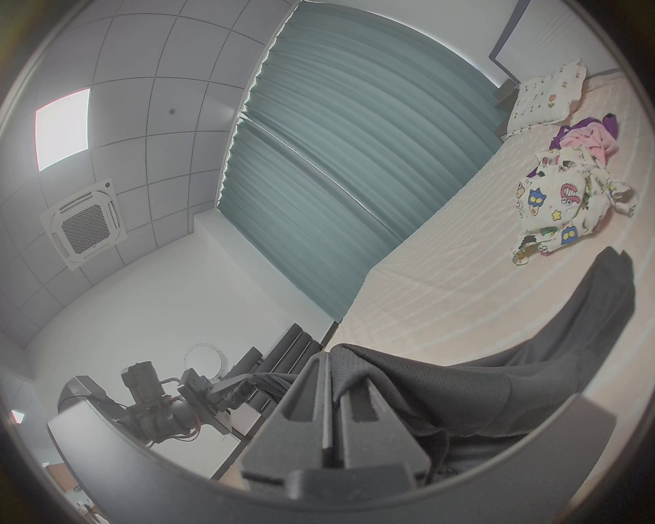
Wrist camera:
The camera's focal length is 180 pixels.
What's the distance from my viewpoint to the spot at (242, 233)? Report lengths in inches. 109.1 inches.
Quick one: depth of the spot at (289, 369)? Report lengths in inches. 76.9 inches.
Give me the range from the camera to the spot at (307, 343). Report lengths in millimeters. 2295 millimeters.
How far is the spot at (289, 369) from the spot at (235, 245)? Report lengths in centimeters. 197.9 centimeters.
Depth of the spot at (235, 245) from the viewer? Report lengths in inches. 101.9 inches.
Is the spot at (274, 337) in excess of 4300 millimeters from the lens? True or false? False.
